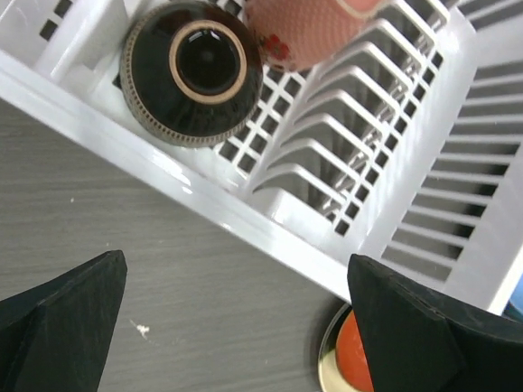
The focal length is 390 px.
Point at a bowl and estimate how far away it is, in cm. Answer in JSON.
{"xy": [190, 66], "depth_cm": 25.7}
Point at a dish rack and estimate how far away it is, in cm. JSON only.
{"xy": [403, 158], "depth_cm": 40.1}
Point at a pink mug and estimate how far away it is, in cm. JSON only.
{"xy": [304, 23], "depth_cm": 26.2}
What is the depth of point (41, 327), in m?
0.087
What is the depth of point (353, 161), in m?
0.335
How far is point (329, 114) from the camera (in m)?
0.330
